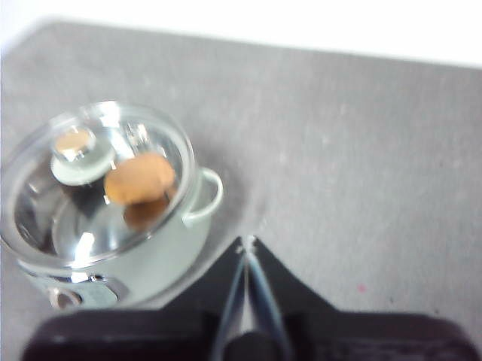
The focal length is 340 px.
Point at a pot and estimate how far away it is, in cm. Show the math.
Pixel: (74, 244)
Opposite edges: (44, 126), (168, 284)
Span in the image = √((168 - 44)² + (284 - 126)²) = 201 px
Physical span ≈ 25.7 cm
Depth = focal length · physical span / span in the image = 340 · 25.7 / 201 = 43.5 cm
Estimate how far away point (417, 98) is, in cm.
64.0
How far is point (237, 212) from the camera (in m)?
0.52
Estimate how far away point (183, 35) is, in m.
0.83
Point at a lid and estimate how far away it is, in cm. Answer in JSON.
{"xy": [61, 221], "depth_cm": 47.2}
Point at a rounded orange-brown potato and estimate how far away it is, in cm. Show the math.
Pixel: (139, 180)
Opposite edges: (105, 191), (172, 168)
Span in the image = √((172 - 105)² + (191 - 168)²) = 71 px
Physical span ≈ 9.0 cm
Depth = focal length · physical span / span in the image = 340 · 9.0 / 71 = 43.1 cm
